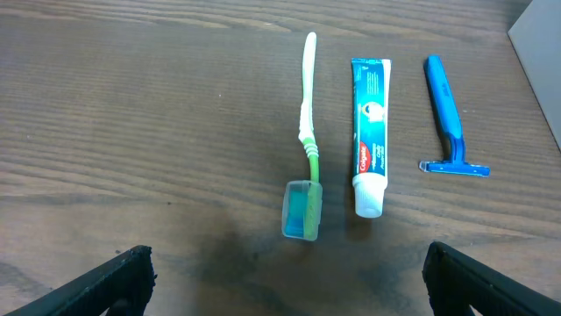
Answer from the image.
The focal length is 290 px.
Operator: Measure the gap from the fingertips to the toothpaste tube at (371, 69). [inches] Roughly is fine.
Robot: The fingertips are 7 inches from the toothpaste tube.
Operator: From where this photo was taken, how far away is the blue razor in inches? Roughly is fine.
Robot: Approximately 8 inches.
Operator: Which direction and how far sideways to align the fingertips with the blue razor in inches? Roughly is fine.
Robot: I'd say 5 inches right.
